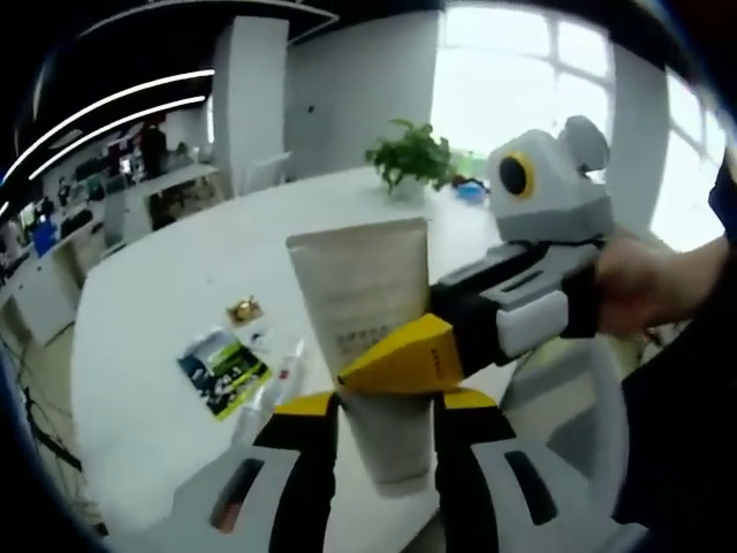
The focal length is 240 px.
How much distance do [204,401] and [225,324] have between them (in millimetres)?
162

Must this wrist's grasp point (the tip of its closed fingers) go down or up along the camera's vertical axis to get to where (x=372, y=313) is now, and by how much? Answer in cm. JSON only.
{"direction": "up", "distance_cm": 3.5}

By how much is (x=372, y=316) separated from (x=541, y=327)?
72 millimetres

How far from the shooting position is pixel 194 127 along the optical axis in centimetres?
306.5

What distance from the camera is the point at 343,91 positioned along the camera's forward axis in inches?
95.64

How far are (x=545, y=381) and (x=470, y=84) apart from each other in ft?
8.255

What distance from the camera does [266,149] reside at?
253.8 centimetres

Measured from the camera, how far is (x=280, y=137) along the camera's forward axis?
2.611m

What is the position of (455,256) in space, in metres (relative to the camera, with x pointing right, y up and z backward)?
(0.221, 0.052, -0.640)

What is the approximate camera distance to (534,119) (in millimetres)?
1503

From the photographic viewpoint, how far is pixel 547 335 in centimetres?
8.4

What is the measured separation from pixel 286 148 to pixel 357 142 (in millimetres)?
1477

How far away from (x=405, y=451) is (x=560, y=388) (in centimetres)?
26.9

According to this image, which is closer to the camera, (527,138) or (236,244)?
(527,138)

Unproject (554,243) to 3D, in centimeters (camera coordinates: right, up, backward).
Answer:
(10.1, 1.8, -11.0)

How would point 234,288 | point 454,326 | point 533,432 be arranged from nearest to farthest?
point 454,326
point 533,432
point 234,288

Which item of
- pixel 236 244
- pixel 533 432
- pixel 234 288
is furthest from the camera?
pixel 236 244

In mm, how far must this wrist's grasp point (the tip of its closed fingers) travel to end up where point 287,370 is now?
226

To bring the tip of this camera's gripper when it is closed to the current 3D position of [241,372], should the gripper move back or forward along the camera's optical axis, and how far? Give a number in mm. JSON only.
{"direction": "forward", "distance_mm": 187}

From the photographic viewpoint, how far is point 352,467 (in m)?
0.225

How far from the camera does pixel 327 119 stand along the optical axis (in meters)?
2.762

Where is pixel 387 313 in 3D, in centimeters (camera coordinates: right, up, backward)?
(0.5, -1.6, -9.9)

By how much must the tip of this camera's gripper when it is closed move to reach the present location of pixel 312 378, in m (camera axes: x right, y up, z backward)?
(-0.087, -0.099, -0.202)

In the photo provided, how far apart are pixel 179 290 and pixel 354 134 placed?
2.859 meters

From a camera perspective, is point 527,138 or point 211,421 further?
point 211,421

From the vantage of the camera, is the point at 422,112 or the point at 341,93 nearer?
the point at 422,112

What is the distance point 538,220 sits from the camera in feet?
0.369
